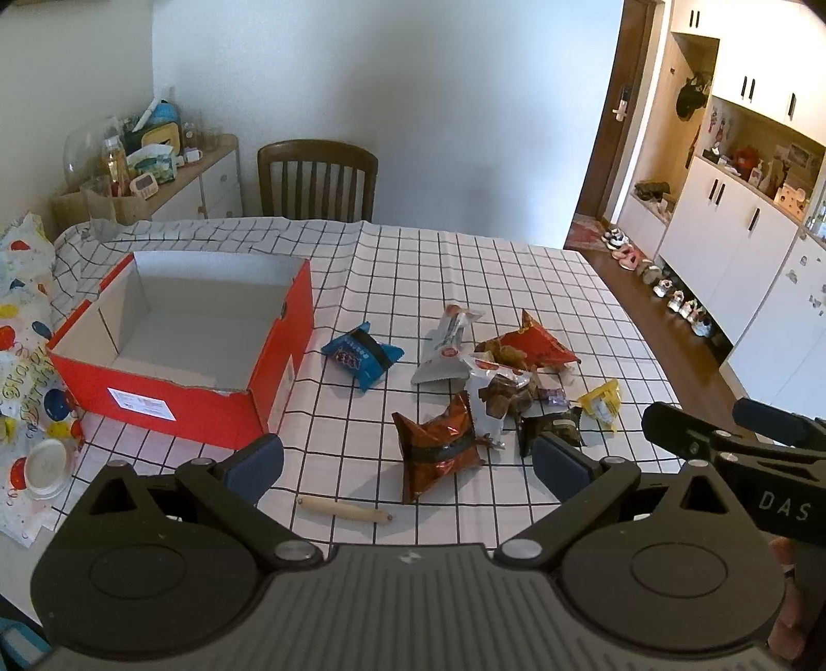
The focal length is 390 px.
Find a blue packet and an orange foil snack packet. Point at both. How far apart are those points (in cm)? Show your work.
Blue packet: pixel (368, 360), depth ≈ 43.6 cm
Orange foil snack packet: pixel (437, 448), depth ≈ 33.0 cm
Gap in the image plane ≈ 10.2 cm
Depth gap = 43.6 - 33.0 = 10.6 cm
Distance = sqrt(gap in the image plane^2 + depth gap^2) = sqrt(10.2^2 + 10.6^2) = 14.7 cm
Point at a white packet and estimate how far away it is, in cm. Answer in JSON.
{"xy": [443, 350], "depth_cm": 44.7}
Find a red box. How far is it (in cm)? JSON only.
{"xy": [190, 346], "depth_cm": 45.6}
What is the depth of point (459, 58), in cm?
98.4
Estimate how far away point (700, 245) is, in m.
1.851
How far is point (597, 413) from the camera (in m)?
0.426
